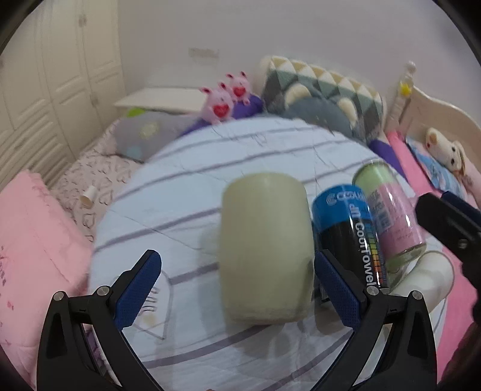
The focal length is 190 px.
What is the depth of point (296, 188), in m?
0.134
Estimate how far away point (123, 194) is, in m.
0.206
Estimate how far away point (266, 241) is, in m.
0.108
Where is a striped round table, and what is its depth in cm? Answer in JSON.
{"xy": [186, 192], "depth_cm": 21.2}
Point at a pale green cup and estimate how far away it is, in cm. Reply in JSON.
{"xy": [266, 250], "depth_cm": 10.6}
